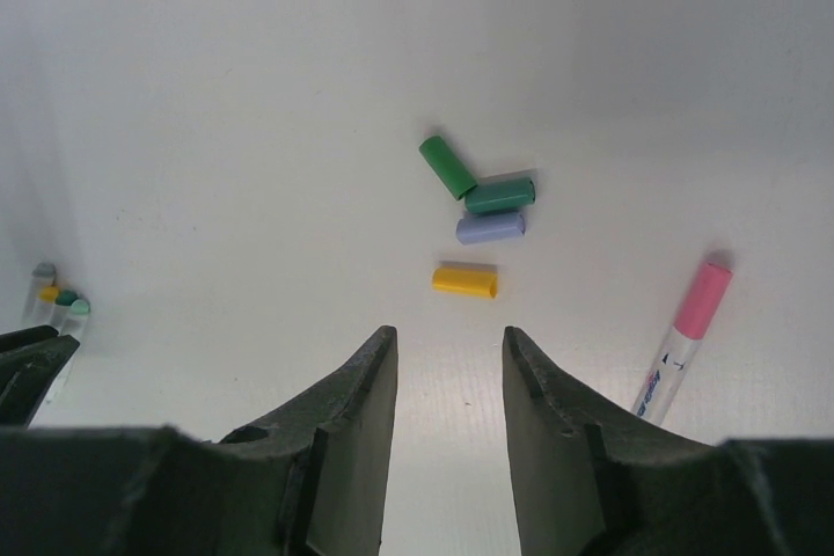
In the comparison of the blue cap at pixel <497, 226> and the white pen at pixel <709, 286>, the gripper's nearest is the blue cap.
